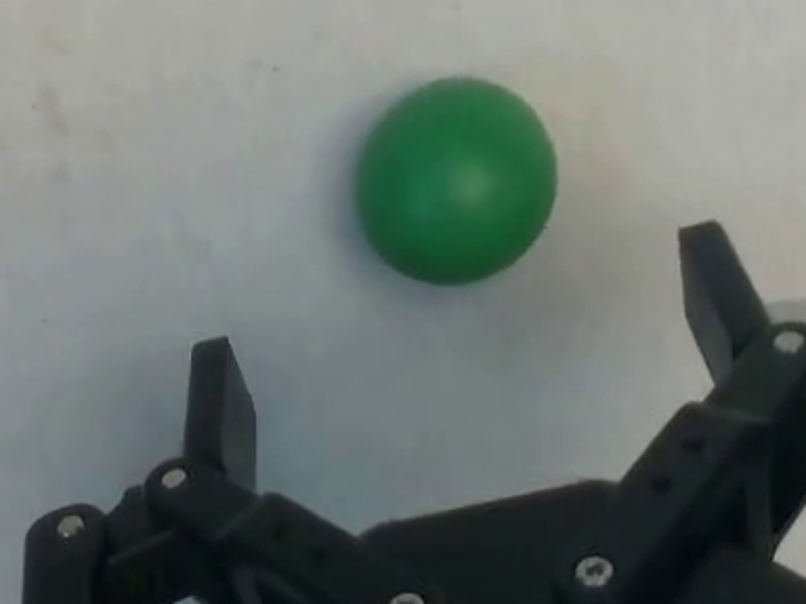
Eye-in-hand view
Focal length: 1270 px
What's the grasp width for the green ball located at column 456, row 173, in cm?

Approximately 4.4 centimetres.

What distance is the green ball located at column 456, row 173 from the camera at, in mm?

Approximately 265 millimetres.

